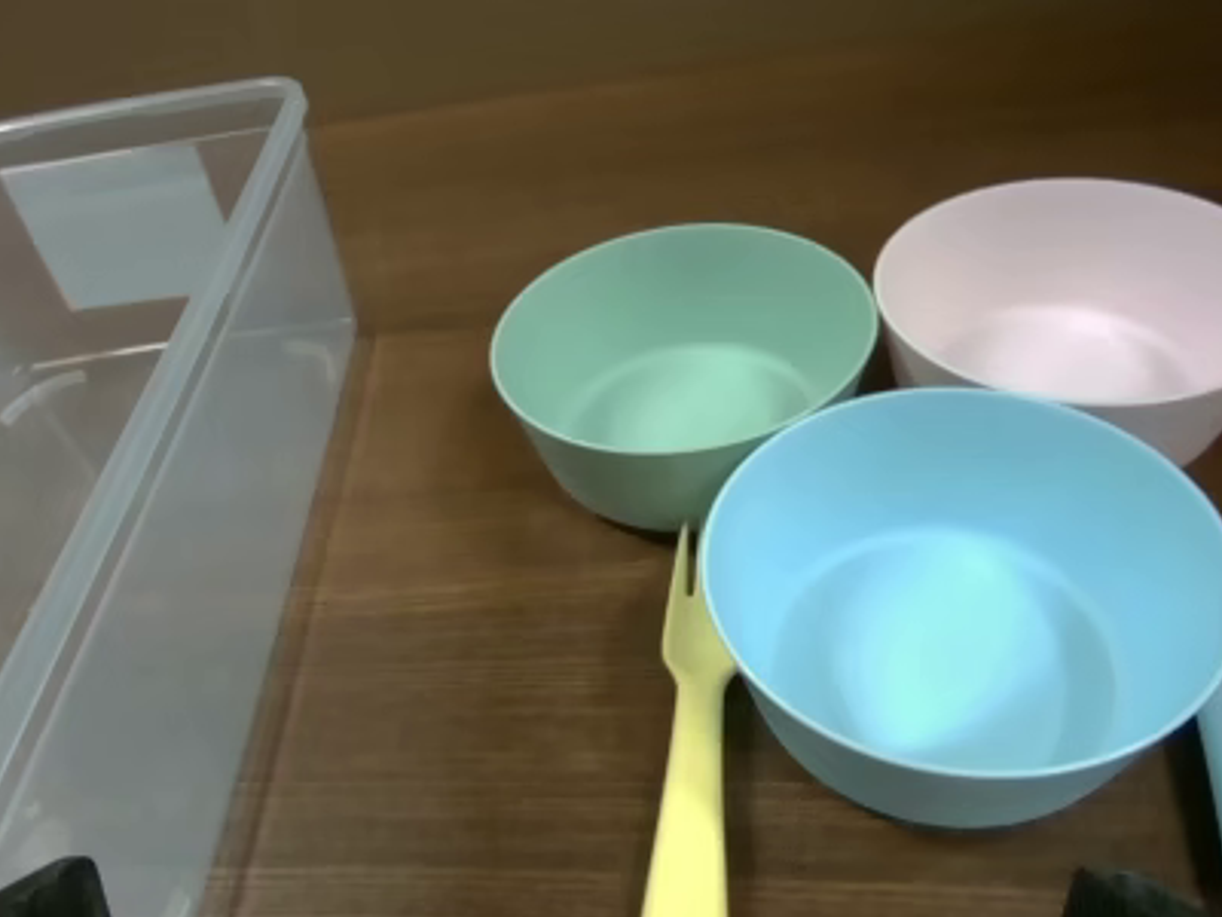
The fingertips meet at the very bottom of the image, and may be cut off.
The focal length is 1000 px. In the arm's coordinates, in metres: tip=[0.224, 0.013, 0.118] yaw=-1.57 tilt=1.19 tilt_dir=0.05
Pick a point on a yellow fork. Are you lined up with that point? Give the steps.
Yellow fork: at (688, 826)
Where the gripper would land if lowered vertically: below the image
Error right in the image ≈ 0.001 m
Error up in the image ≈ 0.072 m
Image right, in the arm's axes = (cos(yaw), sin(yaw)) = (cos(-1.57), sin(-1.57)) = (0.001, -1.000)
Image up, in the arm's axes = (-sin(yaw), cos(yaw)) = (1.000, 0.001)
Move = error right × image right + error up × image up = 0.001 × (0.001, -1.000) + 0.072 × (1.000, 0.001) = (0.072, -0.001) m
New position = tip + move = (0.224, 0.013) + (0.072, -0.001) = (0.296, 0.012) m
Length of the move = √(0.072² + (-0.001)²) = 0.072 m
Lined up (within 0.02 m)? 0.072 ≥ 0.02, so no
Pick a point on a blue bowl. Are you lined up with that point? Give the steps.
Blue bowl: at (973, 625)
Where the gripper would land if lowered vertically: below the image
Error right in the image ≈ 0.081 m
Error up in the image ≈ 0.130 m
Image right, in the arm's axes = (cos(yaw), sin(yaw)) = (cos(-1.57), sin(-1.57)) = (0.001, -1.000)
Image up, in the arm's axes = (-sin(yaw), cos(yaw)) = (1.000, 0.001)
Move = error right × image right + error up × image up = 0.081 × (0.001, -1.000) + 0.130 × (1.000, 0.001) = (0.130, -0.081) m
New position = tip + move = (0.224, 0.013) + (0.130, -0.081) = (0.354, -0.068) m
Length of the move = √(0.130² + (-0.081)²) = 0.153 m
Lined up (within 0.02 m)? 0.153 ≥ 0.02, so no
